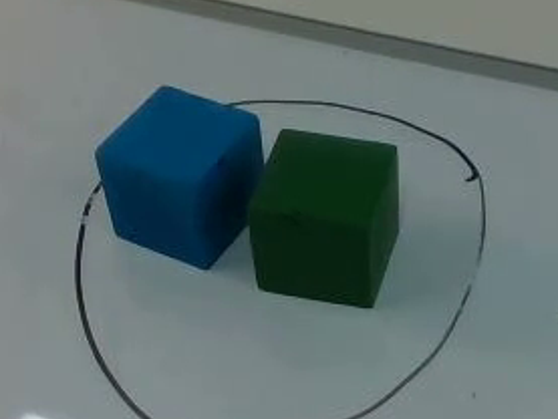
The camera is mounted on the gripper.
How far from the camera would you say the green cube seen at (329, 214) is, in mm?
The camera is 467 millimetres from the green cube seen at (329, 214).
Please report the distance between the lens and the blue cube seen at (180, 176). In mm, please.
Estimated at 491 millimetres.
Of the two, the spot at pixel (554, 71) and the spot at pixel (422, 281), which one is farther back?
It would be the spot at pixel (554, 71).
